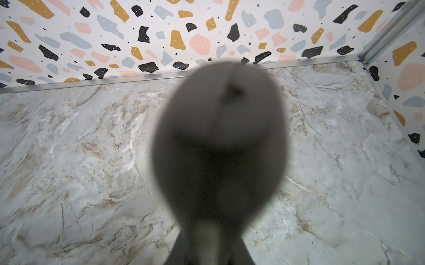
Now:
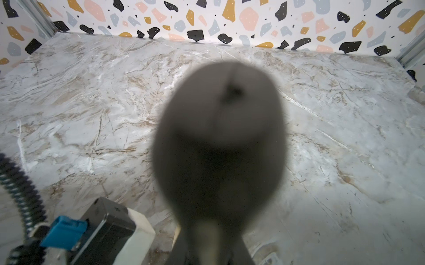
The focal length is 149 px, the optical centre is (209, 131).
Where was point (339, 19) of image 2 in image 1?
[295, 30]
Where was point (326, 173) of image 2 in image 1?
[286, 224]
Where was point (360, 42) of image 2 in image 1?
[321, 47]
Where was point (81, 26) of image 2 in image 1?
[18, 80]
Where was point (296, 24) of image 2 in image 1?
[252, 42]
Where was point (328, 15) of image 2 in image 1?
[283, 28]
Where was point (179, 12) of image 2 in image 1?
[122, 50]
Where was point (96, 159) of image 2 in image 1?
[65, 259]
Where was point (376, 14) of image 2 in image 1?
[334, 21]
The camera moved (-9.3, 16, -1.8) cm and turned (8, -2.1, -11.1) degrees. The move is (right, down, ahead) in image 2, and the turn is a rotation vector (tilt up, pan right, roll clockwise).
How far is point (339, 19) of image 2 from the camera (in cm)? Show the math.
In image 1: (295, 30)
Lens distortion: small, but non-square pixels can throw off triangulation
Depth: about 43.0 cm
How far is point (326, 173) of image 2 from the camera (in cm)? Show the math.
In image 1: (286, 224)
Lens distortion: small, but non-square pixels can throw off triangulation
Depth: about 27.2 cm
